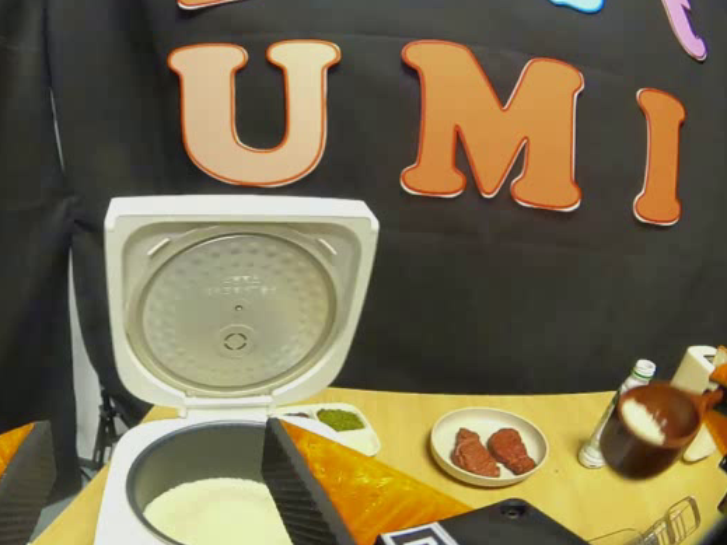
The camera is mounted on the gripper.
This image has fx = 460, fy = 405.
So how far away from us is the plate at (x=490, y=449) in this picture?
1. 64.1 centimetres 2. 35.7 centimetres
1
Give me the depth of the spot at (x=367, y=53).
1. 71.4 centimetres 2. 26.3 centimetres 3. 43.3 centimetres 4. 117.7 centimetres
1
How much distance separates the camera from the spot at (x=430, y=418)?
1. 580.3 centimetres 2. 75.7 centimetres 3. 149.3 centimetres 4. 294.3 centimetres
2
What depth would a depth sensor at the camera report for the spot at (x=58, y=308)?
1. 52.5 centimetres 2. 84.5 centimetres
2
Find the depth of the spot at (x=216, y=187).
1. 82.2 centimetres 2. 118.8 centimetres 3. 56.9 centimetres
1
What's the camera depth reading for the spot at (x=76, y=414)?
1. 102.2 centimetres 2. 31.2 centimetres 3. 56.5 centimetres
1
